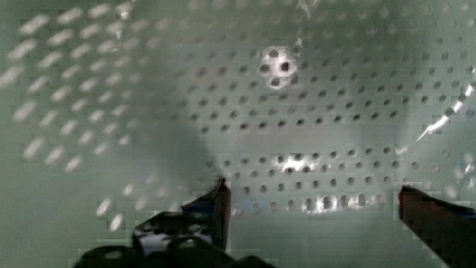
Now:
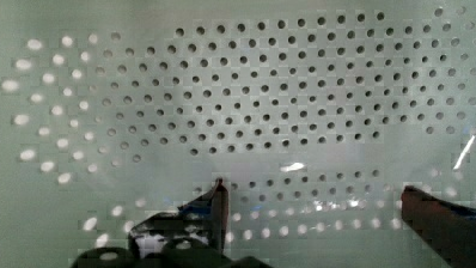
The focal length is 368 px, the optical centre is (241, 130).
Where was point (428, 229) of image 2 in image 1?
on the gripper
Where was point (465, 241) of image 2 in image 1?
on the gripper
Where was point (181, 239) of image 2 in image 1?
on the gripper
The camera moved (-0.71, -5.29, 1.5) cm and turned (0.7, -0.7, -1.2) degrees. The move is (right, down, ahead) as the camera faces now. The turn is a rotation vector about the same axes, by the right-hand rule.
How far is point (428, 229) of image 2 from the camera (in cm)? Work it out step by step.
Match in image 1: it moves with the camera, so can't triangulate
Depth by eye ≈ 14.9 cm
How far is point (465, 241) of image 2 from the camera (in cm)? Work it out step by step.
Match in image 1: it moves with the camera, so can't triangulate
Depth by eye ≈ 12.5 cm
